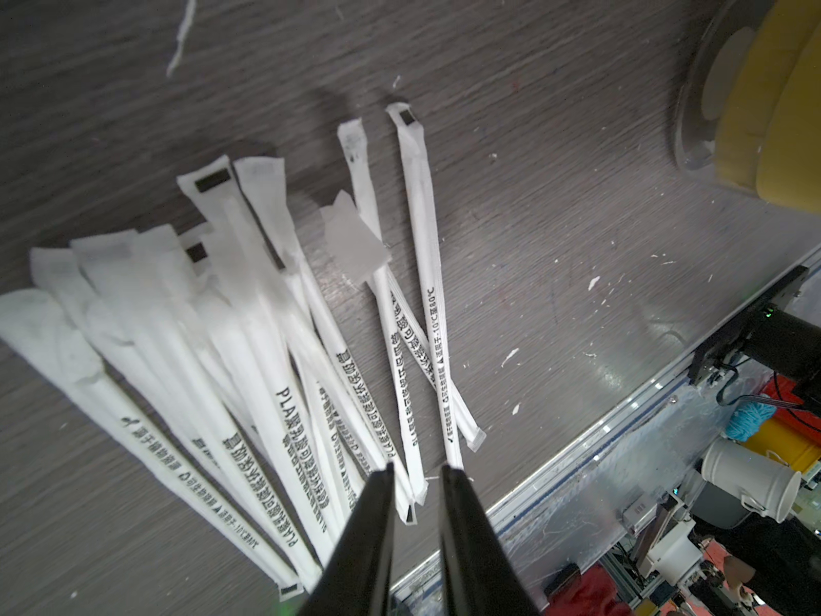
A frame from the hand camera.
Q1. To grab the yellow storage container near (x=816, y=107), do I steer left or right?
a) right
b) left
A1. a)

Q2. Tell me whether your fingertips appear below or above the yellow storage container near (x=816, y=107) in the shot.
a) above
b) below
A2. b)

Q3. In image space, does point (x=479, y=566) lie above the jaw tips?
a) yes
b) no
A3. b)

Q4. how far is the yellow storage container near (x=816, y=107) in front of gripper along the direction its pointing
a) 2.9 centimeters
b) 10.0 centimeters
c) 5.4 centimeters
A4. b)

